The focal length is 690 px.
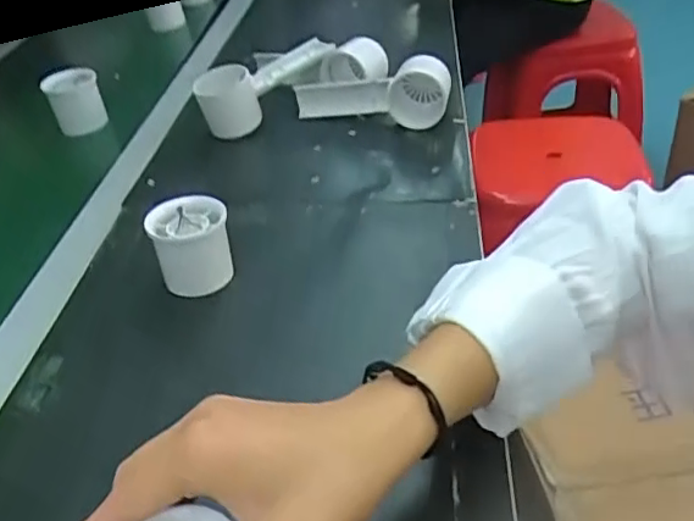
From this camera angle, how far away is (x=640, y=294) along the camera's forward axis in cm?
35.4

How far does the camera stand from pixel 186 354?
503 mm

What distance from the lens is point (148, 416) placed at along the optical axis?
474 millimetres

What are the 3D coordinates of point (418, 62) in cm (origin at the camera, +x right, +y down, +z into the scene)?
(7.3, -19.9, 70.1)

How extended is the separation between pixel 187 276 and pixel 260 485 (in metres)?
0.26

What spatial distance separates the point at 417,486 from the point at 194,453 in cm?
14.5

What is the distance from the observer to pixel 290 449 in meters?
0.27

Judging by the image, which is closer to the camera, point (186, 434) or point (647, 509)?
point (186, 434)

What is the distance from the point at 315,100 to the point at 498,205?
0.43 metres

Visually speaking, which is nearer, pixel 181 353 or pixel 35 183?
pixel 181 353

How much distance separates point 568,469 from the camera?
73.3 centimetres

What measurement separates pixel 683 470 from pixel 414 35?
81.1cm

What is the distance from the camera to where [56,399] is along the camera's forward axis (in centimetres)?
43.7

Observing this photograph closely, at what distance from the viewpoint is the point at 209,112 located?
68.3cm

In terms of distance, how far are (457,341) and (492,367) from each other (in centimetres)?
2.0

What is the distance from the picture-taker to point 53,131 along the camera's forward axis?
2.415 feet

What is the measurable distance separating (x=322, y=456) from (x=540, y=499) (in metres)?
0.54

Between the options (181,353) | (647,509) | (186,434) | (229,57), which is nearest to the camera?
(186,434)

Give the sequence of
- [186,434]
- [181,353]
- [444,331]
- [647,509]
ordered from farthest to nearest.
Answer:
[647,509] → [181,353] → [444,331] → [186,434]

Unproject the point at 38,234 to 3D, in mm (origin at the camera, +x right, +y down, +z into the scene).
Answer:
(-345, -29, 776)

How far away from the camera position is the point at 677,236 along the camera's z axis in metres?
0.34

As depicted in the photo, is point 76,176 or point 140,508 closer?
point 140,508

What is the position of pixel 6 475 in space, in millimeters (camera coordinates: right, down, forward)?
(-198, 125, 403)
